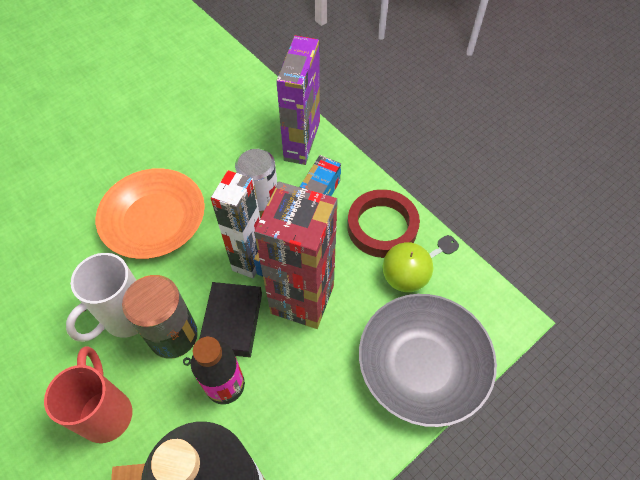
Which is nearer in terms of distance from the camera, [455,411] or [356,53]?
[455,411]

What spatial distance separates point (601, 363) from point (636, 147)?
2.945 feet

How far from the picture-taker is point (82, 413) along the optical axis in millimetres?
698

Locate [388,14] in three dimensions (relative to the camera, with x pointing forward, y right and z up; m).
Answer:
(2.472, 0.304, 1.002)

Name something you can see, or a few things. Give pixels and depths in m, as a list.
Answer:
- bowl (427, 360): 0.731 m

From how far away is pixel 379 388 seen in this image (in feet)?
2.283

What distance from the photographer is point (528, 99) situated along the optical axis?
87.00 inches

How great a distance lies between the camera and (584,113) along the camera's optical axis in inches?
85.49

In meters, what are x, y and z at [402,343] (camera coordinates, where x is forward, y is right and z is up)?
(0.743, 0.110, -0.138)

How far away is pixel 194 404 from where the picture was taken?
0.707 meters

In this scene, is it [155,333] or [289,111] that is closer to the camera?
[155,333]

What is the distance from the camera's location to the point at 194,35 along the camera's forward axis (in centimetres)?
105.8

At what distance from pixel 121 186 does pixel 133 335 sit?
24.2 centimetres

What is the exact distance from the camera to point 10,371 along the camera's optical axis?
73.0 cm

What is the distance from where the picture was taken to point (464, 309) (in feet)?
2.397

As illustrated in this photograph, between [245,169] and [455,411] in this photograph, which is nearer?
[455,411]

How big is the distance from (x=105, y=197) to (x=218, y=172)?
0.175 meters

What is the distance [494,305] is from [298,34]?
193.4 cm
